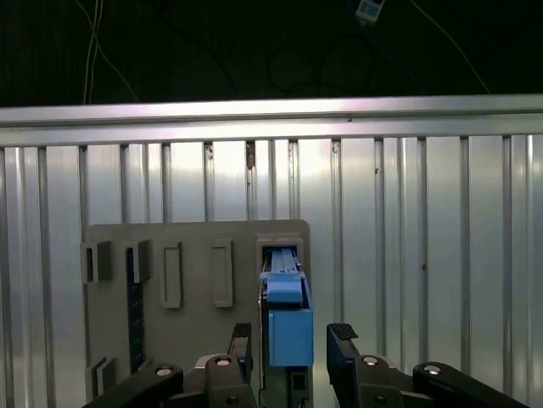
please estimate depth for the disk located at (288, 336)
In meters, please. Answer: about 0.156 meters
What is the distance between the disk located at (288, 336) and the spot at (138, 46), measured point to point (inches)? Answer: about 49.8 inches
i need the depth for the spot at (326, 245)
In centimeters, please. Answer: about 31.7 centimeters
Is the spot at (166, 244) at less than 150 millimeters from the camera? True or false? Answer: false
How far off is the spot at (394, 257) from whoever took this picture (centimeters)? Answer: about 31.7 centimeters
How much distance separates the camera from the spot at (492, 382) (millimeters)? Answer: about 317 millimeters
